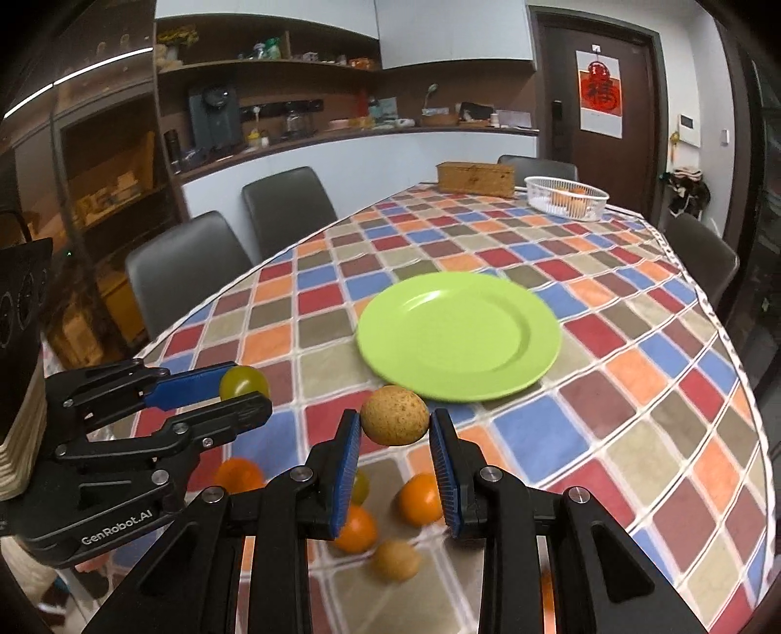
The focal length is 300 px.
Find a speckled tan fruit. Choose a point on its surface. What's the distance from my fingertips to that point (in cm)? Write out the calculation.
Where the fingertips would meet: at (397, 418), depth ≈ 12.9 cm
Speckled tan fruit: at (394, 417), depth ≈ 11.2 cm
Forward = object depth − fingertip depth = 11.2 − 12.9 = -1.7 cm
Right of the fingertips ≈ -0.1 cm
Down from the fingertips ≈ -0.5 cm
Total distance = √(forward² + right² + down²) = √((-1.7)² + (-0.1)² + (-0.5)²) = 1.8 cm
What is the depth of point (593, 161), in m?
1.58
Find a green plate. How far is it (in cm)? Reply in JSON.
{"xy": [457, 337], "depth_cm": 31.8}
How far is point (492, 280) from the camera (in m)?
0.38
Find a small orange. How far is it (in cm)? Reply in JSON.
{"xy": [419, 503], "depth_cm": 16.6}
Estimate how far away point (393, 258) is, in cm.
50.6
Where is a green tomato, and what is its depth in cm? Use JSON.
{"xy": [242, 379], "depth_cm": 13.4}
